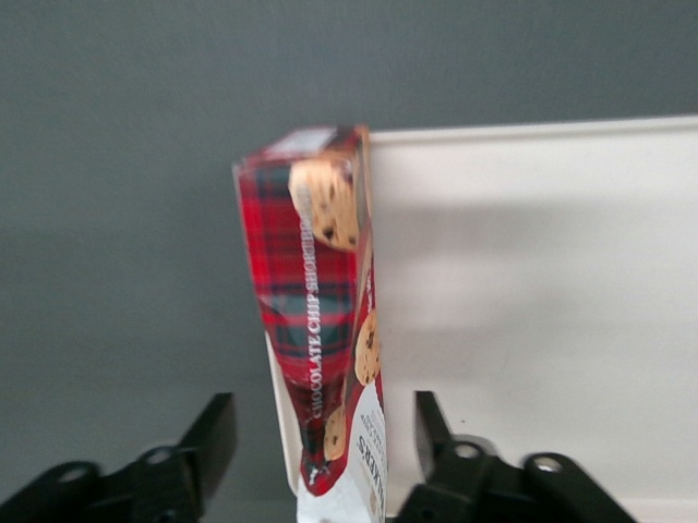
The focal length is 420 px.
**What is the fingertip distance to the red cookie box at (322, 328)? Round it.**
3 in in a straight line.

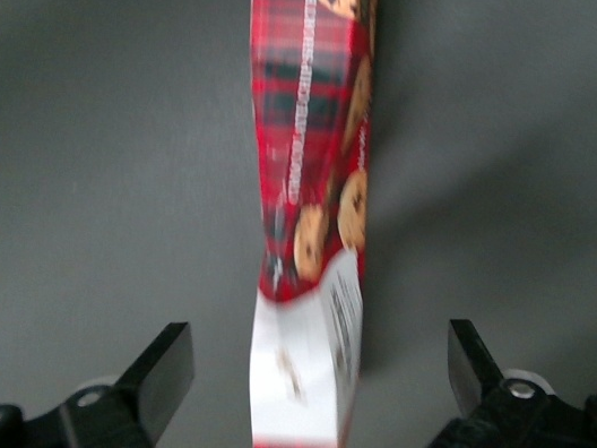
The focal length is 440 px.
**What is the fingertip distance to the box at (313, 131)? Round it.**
3 in in a straight line.

